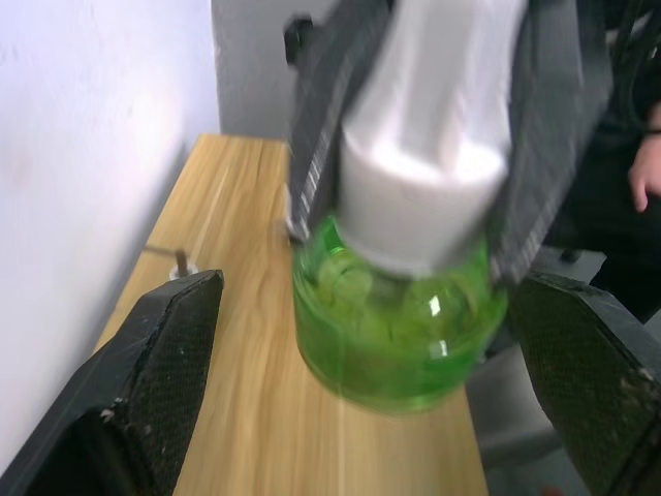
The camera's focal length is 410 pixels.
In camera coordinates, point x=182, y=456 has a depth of 0.074 meters.
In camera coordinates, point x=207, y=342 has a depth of 0.089 meters.
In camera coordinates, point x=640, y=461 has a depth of 0.062 meters.
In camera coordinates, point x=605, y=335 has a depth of 0.066 meters.
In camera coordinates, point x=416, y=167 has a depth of 0.064 meters.
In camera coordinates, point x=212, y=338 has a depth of 0.093 meters.
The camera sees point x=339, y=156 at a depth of 0.069 meters.
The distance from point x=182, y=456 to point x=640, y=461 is 0.076 meters.
